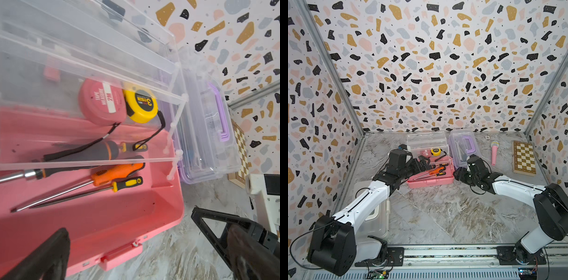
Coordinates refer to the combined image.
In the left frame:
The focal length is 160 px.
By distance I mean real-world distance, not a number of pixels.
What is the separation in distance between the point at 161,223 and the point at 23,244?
185mm

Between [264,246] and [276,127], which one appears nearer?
[264,246]

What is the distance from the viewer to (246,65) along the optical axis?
56.5 cm

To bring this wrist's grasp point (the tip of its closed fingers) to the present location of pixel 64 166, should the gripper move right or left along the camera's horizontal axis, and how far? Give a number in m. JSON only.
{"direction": "left", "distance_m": 0.102}

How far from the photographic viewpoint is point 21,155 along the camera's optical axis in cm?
21.4

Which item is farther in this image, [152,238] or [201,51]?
[201,51]

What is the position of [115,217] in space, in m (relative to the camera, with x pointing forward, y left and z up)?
(0.265, 0.040, -0.125)

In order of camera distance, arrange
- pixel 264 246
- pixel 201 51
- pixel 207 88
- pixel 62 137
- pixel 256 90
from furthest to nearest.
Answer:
pixel 256 90, pixel 201 51, pixel 207 88, pixel 62 137, pixel 264 246

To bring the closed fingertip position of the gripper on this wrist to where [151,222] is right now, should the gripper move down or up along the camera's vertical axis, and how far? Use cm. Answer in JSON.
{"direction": "down", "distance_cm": 7.8}

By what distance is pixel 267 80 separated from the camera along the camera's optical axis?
25.35 inches

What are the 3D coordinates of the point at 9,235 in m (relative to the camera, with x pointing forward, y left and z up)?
(0.187, 0.150, -0.104)

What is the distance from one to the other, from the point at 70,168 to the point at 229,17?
512 mm

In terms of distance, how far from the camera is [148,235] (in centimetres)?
22.2

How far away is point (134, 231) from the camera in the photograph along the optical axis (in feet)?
0.767

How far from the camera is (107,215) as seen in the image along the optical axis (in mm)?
259

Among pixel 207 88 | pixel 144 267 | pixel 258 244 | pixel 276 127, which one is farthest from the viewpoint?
pixel 276 127

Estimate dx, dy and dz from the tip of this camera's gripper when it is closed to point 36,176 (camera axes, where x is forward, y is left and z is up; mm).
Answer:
(116, 138, 10)

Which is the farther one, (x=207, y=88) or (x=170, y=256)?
(x=207, y=88)

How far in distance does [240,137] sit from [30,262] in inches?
29.73

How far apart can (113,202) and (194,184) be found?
0.807 ft

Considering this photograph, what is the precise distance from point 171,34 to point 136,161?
0.374m

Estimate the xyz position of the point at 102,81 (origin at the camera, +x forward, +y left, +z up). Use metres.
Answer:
(0.205, 0.047, 0.069)

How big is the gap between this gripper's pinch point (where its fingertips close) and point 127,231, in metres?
0.169

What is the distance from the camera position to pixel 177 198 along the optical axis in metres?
0.282

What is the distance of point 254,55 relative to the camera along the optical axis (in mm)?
529

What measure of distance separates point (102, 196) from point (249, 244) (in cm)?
22.6

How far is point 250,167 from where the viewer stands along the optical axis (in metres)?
0.696
